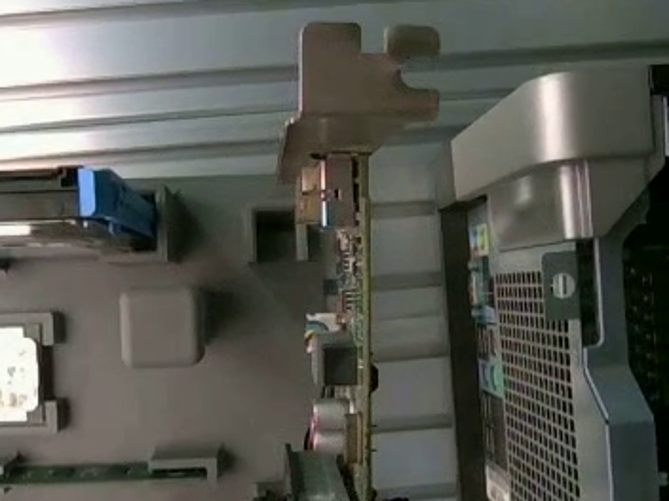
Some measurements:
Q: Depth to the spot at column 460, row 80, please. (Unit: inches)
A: It's about 17.0 in away.
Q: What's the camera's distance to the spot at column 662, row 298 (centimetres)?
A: Its depth is about 41.0 cm.
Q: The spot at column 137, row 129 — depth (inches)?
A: Close to 16.4 in.
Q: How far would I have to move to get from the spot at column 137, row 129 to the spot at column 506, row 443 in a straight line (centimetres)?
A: Just about 25.8 cm.
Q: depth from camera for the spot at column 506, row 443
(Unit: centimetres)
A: It's about 36.7 cm away.
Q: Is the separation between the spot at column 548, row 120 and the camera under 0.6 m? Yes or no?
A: Yes
